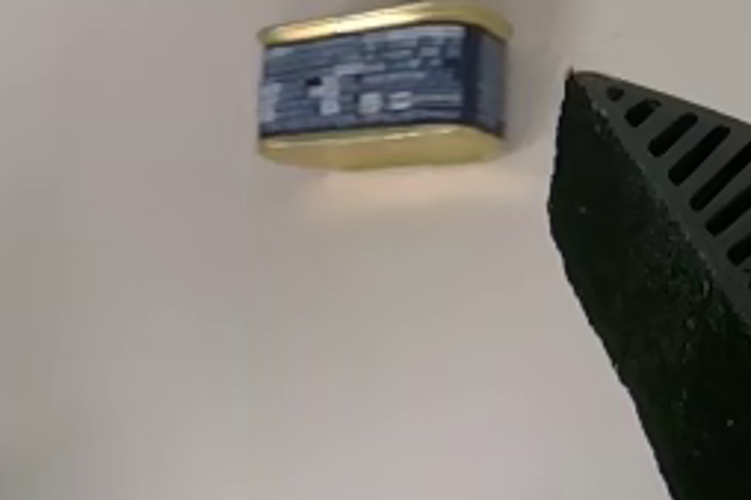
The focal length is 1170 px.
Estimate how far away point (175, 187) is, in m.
0.552
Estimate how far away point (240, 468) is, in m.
0.486
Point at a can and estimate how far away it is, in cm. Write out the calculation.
Location: (382, 90)
Edges: (258, 85), (507, 85)
Apparent span = 507 - 258 = 249 px
Physical span ≈ 9.7 cm
Distance = focal length × physical span / apparent span = 1170 × 9.7 / 249 = 45.6 cm
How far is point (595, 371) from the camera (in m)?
0.410
